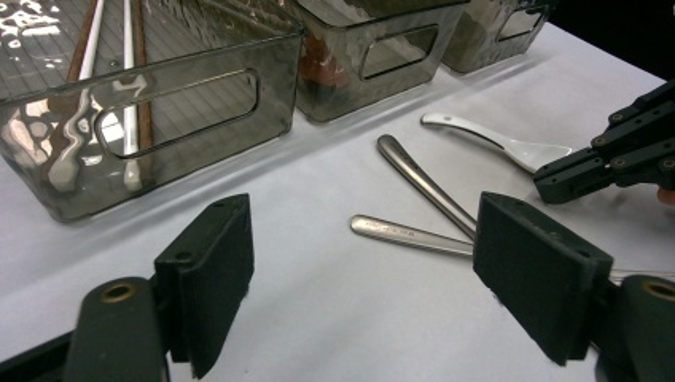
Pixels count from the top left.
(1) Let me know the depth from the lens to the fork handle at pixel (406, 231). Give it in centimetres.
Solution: 21.2
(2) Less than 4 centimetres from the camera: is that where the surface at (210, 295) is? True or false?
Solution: False
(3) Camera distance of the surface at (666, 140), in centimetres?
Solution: 20.2
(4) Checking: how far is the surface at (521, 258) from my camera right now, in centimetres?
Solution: 8.2
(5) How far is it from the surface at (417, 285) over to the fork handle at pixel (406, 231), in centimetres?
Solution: 3.4
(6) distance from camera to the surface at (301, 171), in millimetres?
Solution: 231
